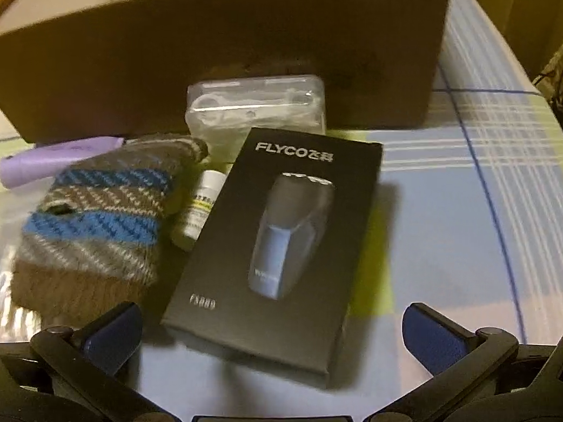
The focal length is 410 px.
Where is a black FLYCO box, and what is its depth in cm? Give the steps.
Location: (288, 241)
Edge pixels: (206, 222), (357, 265)
Size in pixels = sqrt((357 - 206)**2 + (265 - 222)**2) = 157 px
Physical size ~ 7.7 cm
Depth = focal length * physical size / size in pixels = 410 * 7.7 / 157 = 20.1 cm
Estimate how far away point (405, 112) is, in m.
0.264
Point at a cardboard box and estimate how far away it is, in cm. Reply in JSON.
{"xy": [218, 51], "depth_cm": 23.0}
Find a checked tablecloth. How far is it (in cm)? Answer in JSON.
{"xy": [461, 213], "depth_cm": 23.6}
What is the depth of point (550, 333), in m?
0.183
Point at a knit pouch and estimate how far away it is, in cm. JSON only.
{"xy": [100, 229], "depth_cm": 19.8}
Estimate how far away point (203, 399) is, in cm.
19.5
